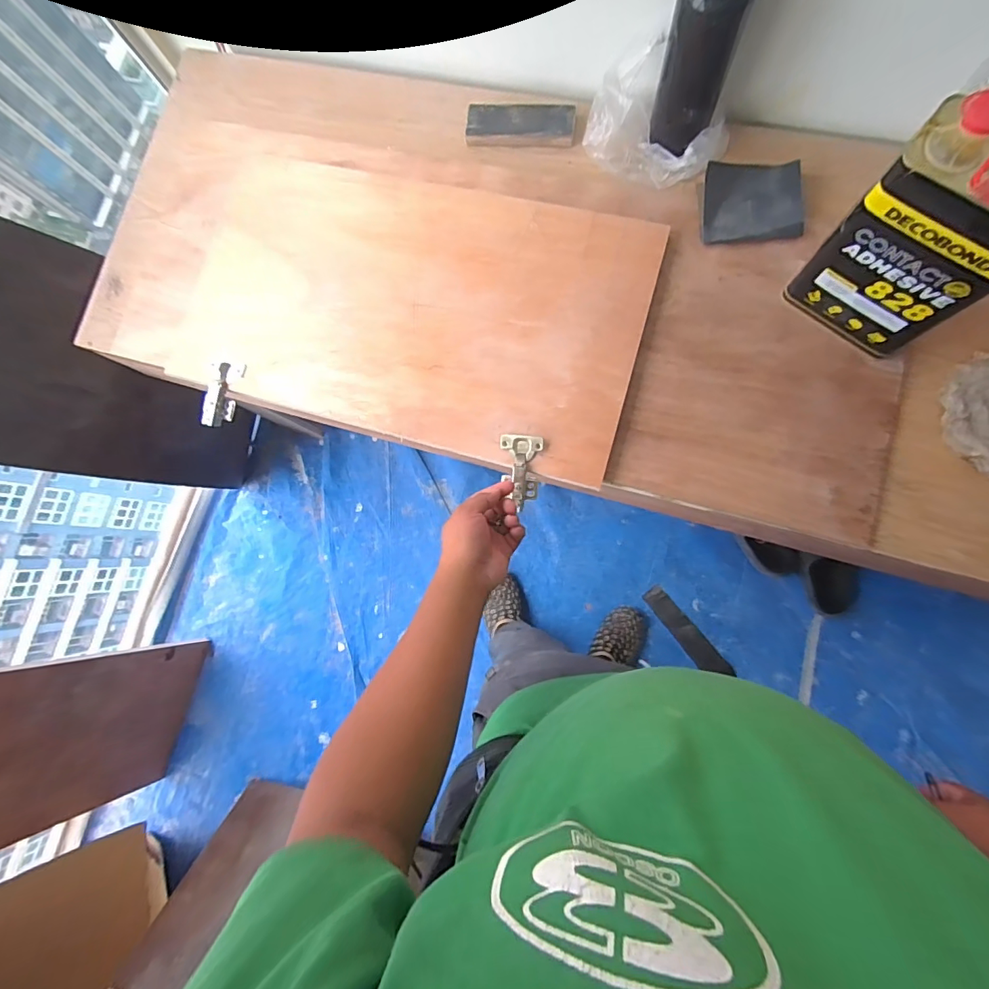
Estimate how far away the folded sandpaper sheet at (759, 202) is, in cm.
70.2
